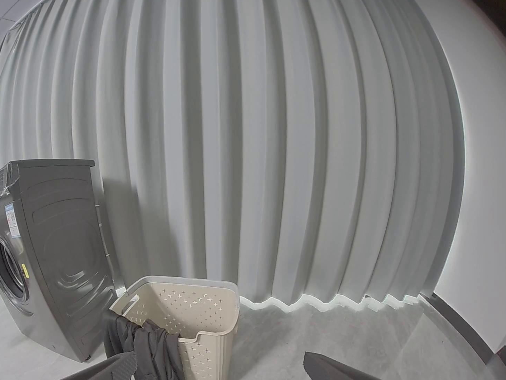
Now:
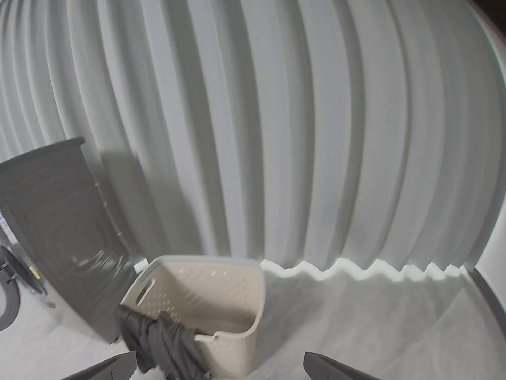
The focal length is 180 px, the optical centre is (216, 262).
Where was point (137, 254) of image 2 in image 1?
[118, 279]
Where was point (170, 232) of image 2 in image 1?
[153, 261]
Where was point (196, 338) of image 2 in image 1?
[179, 340]
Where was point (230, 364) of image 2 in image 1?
[206, 377]
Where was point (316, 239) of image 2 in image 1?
[283, 275]
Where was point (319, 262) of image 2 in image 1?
[285, 296]
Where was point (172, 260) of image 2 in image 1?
[157, 280]
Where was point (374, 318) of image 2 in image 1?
[337, 342]
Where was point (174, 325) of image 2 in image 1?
[160, 329]
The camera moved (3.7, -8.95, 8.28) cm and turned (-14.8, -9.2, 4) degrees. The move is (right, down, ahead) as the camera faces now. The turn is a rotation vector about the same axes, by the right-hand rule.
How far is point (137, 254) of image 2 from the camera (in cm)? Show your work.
In image 1: (118, 279)
Lens distortion: too large to triangulate
Depth ≈ 101.4 cm
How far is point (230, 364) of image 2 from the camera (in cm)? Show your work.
In image 1: (206, 377)
Lens distortion: too large to triangulate
Depth ≈ 47.8 cm
